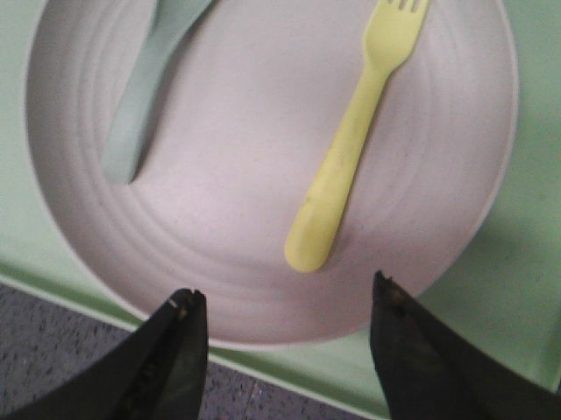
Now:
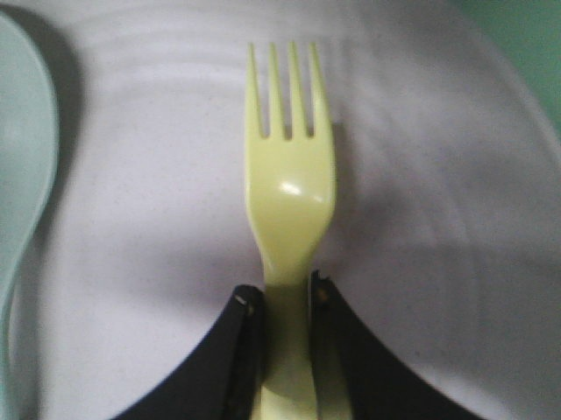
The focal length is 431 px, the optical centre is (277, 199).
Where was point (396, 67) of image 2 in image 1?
out of view
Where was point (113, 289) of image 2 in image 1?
[223, 75]
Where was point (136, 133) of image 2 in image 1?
out of view
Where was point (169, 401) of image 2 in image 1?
on the gripper
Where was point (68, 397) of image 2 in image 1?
[171, 145]
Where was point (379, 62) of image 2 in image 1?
out of view
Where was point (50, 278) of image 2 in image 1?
[184, 61]
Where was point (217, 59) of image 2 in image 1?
out of view
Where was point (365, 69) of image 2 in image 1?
out of view
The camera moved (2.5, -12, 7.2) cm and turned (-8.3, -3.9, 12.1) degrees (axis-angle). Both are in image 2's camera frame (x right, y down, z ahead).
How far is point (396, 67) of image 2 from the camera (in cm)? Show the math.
In image 1: out of view, so can't triangulate
Depth by eye ~ 12.3 cm
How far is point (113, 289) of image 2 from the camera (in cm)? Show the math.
In image 1: (223, 75)
Lens distortion: small
With the camera's turn undone = (223, 75) rotated by (8.3, 3.9, -12.1) degrees = (218, 18)
Disparity in y = 18 - 289 = -271 px
Pixels from centre = 18 - 199 = -181 px
Depth = (focal length * move down - pixels from centre * move ahead) / disparity = (431 * (-12) - (-181) * 7.2) / (-271) = (-5172 - (-1303.2)) / (-271) = -3868.8 / (-271) = 14.3 cm
